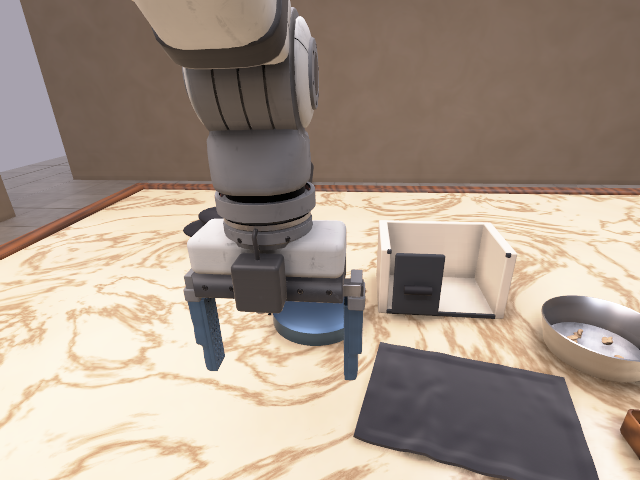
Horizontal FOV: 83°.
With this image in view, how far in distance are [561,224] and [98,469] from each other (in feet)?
3.859

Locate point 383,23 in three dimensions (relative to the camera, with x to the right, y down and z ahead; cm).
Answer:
(65.0, -221.6, 373.2)

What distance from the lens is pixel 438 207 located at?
120.5cm

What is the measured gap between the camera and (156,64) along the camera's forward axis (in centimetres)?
415.4

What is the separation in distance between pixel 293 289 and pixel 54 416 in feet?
1.443

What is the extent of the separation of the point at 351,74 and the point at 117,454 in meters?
4.123

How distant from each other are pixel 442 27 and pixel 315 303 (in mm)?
3988

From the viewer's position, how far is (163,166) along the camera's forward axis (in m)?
4.643

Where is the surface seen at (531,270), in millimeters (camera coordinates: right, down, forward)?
(467, 67, 805)

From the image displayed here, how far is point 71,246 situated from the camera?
3.212 feet

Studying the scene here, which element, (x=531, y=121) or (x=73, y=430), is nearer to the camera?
(x=73, y=430)

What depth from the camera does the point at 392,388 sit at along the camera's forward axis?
502 millimetres

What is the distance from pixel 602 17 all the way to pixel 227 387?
4.742 m

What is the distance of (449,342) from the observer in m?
0.593

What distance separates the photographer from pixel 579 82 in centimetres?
373.8

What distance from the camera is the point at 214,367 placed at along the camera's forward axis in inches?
12.52

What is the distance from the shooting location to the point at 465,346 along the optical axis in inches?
22.96

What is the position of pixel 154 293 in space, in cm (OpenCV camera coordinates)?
(-34.1, 11.0, 75.1)

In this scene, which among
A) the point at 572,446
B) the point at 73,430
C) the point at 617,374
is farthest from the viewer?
the point at 617,374

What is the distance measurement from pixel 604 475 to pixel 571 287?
0.430 meters

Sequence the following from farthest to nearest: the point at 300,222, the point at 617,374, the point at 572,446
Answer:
the point at 617,374, the point at 572,446, the point at 300,222

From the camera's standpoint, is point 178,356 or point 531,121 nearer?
point 178,356

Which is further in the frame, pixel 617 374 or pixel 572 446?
pixel 617 374
